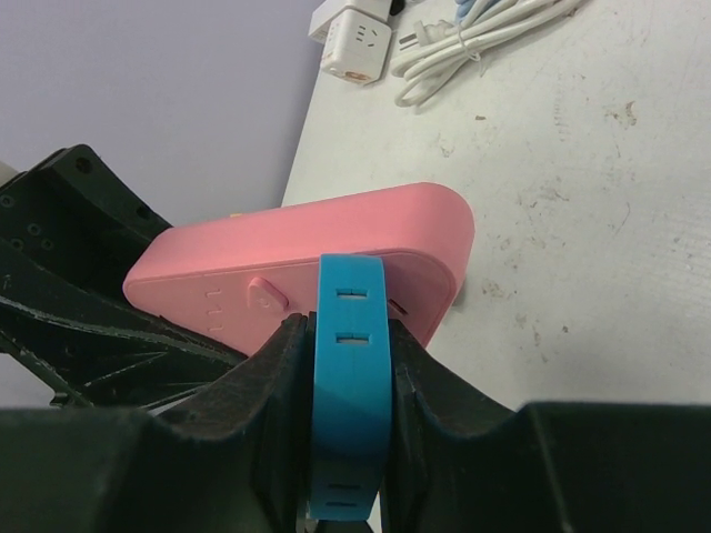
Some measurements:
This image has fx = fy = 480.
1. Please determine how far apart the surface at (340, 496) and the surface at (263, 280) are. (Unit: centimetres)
Looks like 7.2 cm.
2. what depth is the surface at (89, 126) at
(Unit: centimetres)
The depth is 61.9 cm.
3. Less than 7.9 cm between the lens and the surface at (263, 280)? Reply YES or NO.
NO.
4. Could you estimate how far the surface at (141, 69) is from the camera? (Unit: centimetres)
Its depth is about 62.8 cm.
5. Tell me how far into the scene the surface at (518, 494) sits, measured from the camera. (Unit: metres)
0.038 m.
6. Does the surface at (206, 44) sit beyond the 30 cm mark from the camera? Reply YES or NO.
YES.
